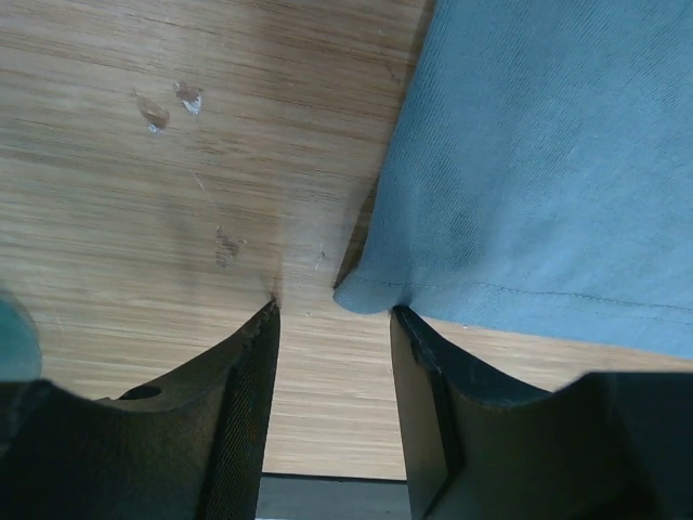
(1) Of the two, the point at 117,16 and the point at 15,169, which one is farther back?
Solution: the point at 15,169
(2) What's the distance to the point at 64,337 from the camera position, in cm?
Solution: 16.3 centimetres
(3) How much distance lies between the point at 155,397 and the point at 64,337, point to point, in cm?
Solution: 12.0 centimetres
